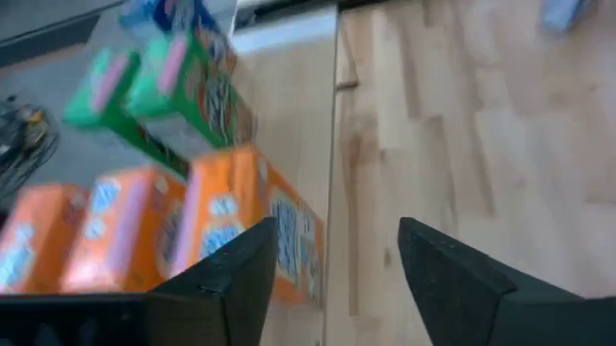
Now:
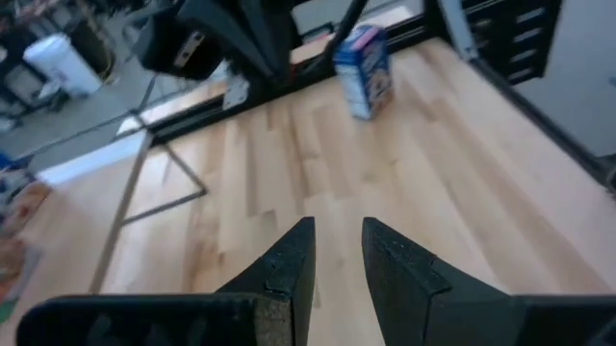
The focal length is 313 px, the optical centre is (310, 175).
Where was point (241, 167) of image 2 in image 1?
[395, 64]
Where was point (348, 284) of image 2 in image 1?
[529, 203]
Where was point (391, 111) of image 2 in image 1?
[591, 28]
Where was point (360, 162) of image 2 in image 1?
[547, 82]
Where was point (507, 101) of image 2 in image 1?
out of view
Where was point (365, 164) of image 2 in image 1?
[553, 86]
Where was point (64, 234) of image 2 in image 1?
[275, 108]
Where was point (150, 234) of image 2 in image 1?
hidden
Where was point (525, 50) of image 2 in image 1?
out of view
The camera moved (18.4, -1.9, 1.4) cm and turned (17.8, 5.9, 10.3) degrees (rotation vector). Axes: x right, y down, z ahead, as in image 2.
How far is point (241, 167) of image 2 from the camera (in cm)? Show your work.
Same point in image 1: (395, 64)
Lens distortion: small
Without the rotation = (395, 64) rotated by (-17.8, -5.9, -10.3) degrees = (346, 157)
Parallax in x = 346 - 241 = 105 px
Pixels from centre = 346 - 310 = 36 px
Depth = (focal length · move right - pixels from centre · move ahead) / parallax = (313 · 18.4 - 36 · 1.4) / 105 = (5759.2 - 50.4) / 105 = 5708.8 / 105 = 54.4 cm
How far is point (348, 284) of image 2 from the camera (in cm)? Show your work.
Same point in image 1: (529, 203)
Lens distortion: small
Without the rotation = (529, 203) rotated by (-17.8, -5.9, -10.3) degrees = (505, 263)
Parallax in x = 505 - 348 = 157 px
Pixels from centre = 505 - 310 = 195 px
Depth = (focal length · move right - pixels from centre · move ahead) / parallax = (313 · 18.4 - 195 · 1.4) / 157 = (5759.2 - 273) / 157 = 5486.2 / 157 = 34.9 cm
